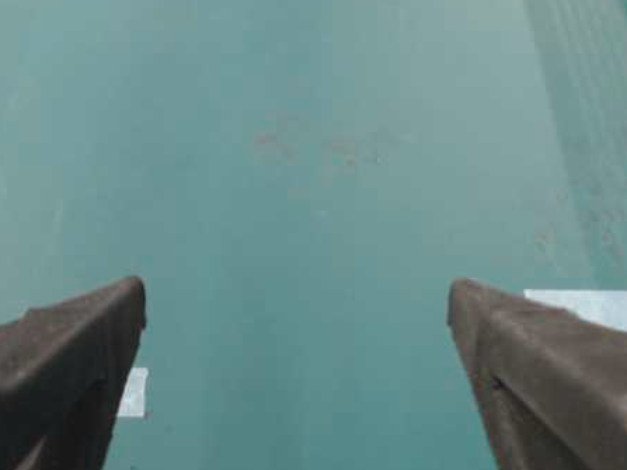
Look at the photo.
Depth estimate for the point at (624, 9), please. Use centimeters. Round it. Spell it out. forty-five centimetres
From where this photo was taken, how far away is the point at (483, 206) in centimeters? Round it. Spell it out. thirty-five centimetres
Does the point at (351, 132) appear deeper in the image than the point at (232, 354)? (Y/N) Y
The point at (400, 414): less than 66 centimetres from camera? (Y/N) Y
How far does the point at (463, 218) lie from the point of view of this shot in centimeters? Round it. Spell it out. thirty-five centimetres
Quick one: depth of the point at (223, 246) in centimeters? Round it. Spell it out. thirty-three centimetres
